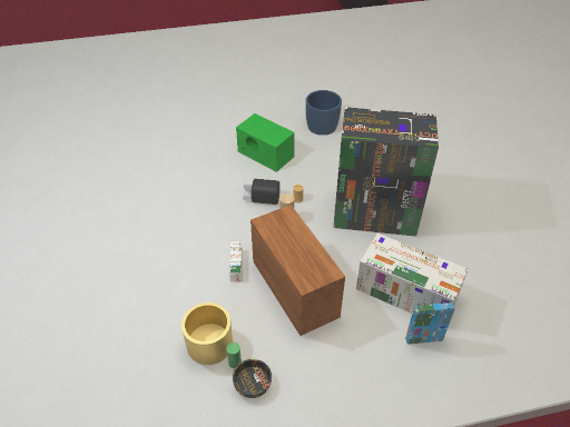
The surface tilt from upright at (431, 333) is 0°.
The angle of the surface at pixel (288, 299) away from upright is 0°.
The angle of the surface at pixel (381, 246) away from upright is 90°.
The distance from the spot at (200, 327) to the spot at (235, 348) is 8 cm.
